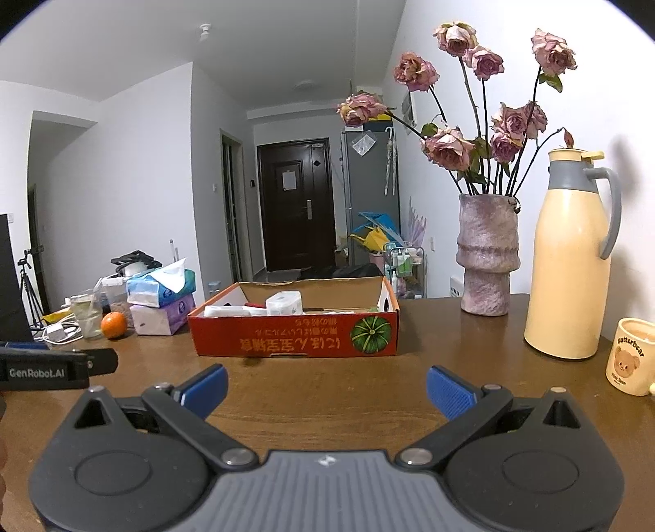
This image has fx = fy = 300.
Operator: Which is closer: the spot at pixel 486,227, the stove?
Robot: Not in this picture
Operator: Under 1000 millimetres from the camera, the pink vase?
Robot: Yes
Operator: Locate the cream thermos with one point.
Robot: 566,261
